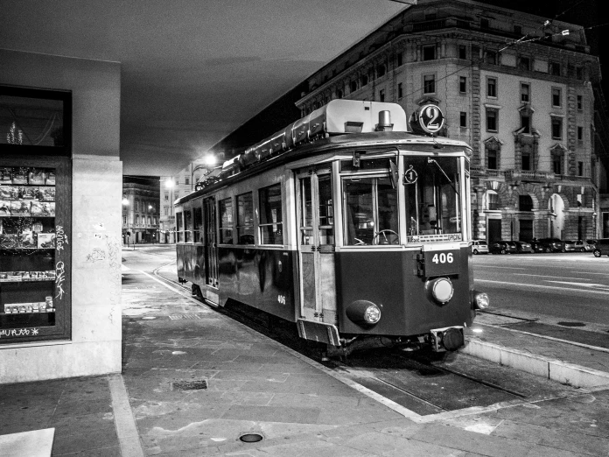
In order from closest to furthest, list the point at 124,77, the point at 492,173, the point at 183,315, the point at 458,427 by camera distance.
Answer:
1. the point at 458,427
2. the point at 124,77
3. the point at 183,315
4. the point at 492,173

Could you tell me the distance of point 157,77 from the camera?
7.09 m

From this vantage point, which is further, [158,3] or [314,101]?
[314,101]

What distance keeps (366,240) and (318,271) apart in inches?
32.3

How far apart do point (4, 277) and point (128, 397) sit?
2.26 meters

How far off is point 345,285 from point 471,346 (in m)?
2.70

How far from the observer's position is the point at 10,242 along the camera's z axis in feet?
20.6

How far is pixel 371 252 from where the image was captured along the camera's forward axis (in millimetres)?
6321

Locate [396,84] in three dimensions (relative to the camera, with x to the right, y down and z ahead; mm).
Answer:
(8593, -13388, 46380)

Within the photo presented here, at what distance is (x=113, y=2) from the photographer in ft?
16.0

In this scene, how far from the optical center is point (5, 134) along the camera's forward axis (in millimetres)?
6293

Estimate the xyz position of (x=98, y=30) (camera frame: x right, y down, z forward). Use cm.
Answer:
(-224, -216, 549)

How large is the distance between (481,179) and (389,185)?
4331cm

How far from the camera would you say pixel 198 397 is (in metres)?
5.49

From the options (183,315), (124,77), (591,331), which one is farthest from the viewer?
(183,315)

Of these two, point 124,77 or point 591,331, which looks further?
point 591,331

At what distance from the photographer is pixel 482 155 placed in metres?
46.4

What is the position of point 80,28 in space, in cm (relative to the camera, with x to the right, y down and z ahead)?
(-242, -216, 545)

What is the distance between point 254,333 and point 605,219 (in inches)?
2581

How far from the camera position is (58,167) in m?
6.28

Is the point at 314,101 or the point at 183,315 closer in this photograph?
the point at 183,315

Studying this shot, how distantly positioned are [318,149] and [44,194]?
3554 millimetres

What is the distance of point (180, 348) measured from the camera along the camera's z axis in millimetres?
7920
